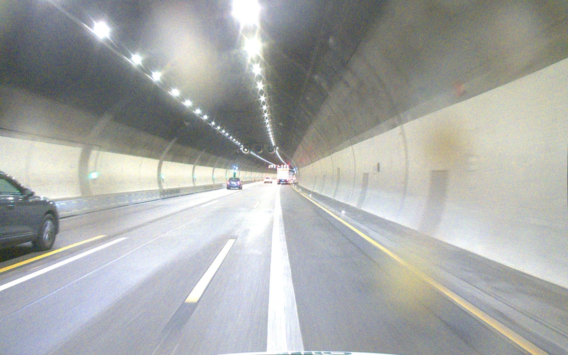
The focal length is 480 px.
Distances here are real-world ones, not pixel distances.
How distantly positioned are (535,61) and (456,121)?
3.55m

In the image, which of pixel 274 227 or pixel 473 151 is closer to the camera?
pixel 473 151

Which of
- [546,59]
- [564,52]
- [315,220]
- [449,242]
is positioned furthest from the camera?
[315,220]

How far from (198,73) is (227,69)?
198 cm

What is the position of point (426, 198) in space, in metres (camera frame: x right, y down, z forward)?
(3.74, 0.63, 12.99)

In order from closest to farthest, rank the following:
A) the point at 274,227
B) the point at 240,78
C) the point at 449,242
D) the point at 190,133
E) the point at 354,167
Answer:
the point at 449,242 → the point at 274,227 → the point at 354,167 → the point at 240,78 → the point at 190,133

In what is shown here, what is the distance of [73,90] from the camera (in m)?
24.7

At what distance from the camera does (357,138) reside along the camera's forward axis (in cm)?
2308

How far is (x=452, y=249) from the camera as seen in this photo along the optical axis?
31.4ft

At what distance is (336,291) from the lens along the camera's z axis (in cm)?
646

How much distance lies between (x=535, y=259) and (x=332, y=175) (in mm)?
28824

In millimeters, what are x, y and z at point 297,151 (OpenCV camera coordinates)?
(1246, -3168, 69080)

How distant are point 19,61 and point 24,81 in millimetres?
1408

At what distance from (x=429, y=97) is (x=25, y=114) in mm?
19124

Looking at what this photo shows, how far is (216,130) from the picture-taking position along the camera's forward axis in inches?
2405

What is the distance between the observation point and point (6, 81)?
763 inches

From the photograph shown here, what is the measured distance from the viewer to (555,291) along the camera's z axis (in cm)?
608

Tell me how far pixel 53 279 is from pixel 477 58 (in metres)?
8.04

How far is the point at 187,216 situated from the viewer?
703 inches

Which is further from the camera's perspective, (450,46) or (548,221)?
(450,46)

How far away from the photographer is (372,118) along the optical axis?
1871cm

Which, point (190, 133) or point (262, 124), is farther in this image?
point (262, 124)

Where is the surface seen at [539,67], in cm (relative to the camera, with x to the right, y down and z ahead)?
(381, -156, 725)
